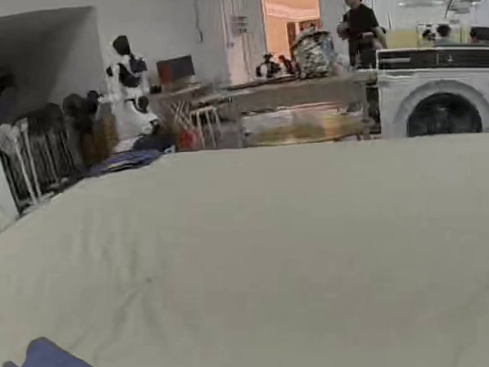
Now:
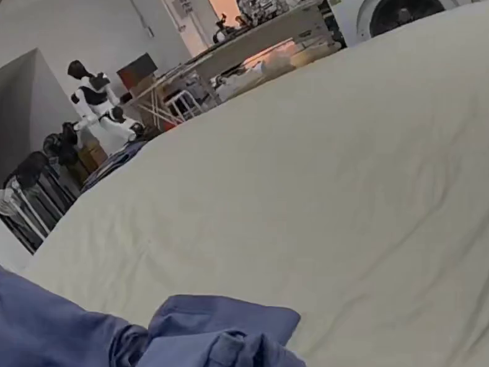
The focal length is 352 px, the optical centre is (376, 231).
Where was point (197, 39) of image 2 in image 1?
[240, 61]
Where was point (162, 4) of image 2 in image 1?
[221, 14]
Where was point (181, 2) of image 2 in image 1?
[238, 20]
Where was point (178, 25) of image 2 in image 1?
[228, 41]
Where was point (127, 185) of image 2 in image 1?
[135, 196]
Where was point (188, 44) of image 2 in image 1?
[231, 62]
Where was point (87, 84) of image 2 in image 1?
[125, 62]
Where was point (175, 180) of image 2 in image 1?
[186, 219]
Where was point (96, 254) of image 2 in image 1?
[86, 262]
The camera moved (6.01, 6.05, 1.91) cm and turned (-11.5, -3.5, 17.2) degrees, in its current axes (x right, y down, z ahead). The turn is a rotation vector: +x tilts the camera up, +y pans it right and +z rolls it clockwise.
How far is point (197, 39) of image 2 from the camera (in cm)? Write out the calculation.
Match in image 1: (240, 61)
Lens distortion: too large to triangulate
Depth ≈ 522.7 cm
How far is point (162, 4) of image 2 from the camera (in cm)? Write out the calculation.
Match in image 1: (221, 14)
Lens distortion: too large to triangulate
Depth ≈ 445.1 cm
